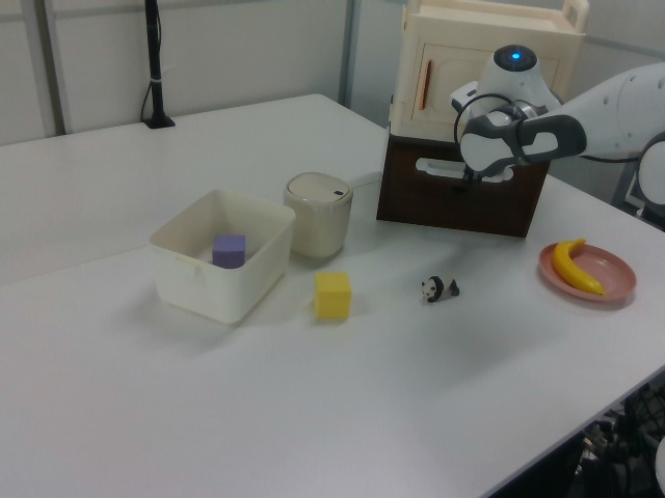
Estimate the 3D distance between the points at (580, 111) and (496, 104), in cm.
24.2
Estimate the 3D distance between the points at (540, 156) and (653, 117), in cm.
18.1
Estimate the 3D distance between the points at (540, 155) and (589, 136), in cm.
8.2
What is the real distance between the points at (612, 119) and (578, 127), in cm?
4.6
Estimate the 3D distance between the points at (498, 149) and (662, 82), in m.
0.27
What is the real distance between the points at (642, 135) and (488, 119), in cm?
27.3
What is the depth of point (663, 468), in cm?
67.3
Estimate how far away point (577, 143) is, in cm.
85.0
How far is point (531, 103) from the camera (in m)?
1.02
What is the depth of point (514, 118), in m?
1.00
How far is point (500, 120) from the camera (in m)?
1.00
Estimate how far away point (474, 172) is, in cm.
123.6
